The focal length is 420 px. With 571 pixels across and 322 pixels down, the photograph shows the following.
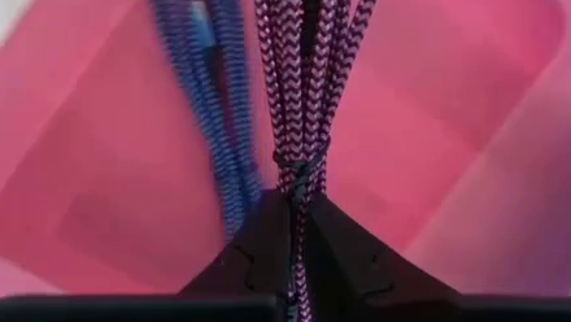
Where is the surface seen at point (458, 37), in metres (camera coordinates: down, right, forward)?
(-0.055, 0.077, 0.191)

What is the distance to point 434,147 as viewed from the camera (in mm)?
203

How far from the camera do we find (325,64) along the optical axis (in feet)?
0.308

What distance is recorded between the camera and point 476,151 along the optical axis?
8.26 inches

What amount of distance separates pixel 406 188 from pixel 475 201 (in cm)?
3.9

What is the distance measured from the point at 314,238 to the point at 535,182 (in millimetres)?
184

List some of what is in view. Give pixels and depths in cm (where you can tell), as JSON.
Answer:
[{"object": "bundled magenta braided USB cable", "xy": [313, 31]}, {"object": "coiled blue braided cable", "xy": [217, 122]}, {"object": "shallow pink plastic bin", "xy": [488, 57], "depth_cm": 19.7}]

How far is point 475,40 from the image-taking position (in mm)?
193

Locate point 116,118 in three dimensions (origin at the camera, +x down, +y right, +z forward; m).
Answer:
(-0.017, -0.068, 0.164)

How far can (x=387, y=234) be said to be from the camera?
0.210 meters

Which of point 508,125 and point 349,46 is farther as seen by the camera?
point 508,125

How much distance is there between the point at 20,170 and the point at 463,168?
197 millimetres

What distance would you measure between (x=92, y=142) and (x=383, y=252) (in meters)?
0.131

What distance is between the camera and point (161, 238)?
0.598ft

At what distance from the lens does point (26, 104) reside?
154 millimetres

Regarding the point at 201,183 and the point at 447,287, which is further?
the point at 201,183

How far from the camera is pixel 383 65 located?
0.185 meters

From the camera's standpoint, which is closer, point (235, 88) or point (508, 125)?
point (235, 88)
